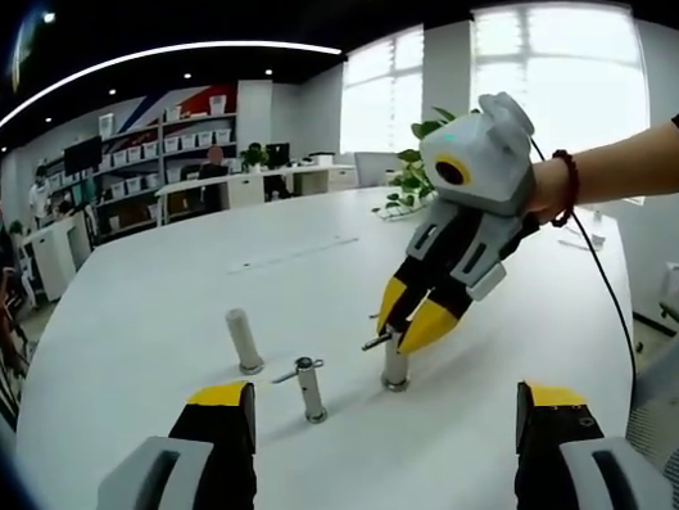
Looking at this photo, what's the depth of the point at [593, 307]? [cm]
Depth: 28.7 cm.
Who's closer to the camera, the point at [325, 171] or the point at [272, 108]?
The point at [325, 171] is nearer.
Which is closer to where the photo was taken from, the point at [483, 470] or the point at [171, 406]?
The point at [483, 470] is closest.
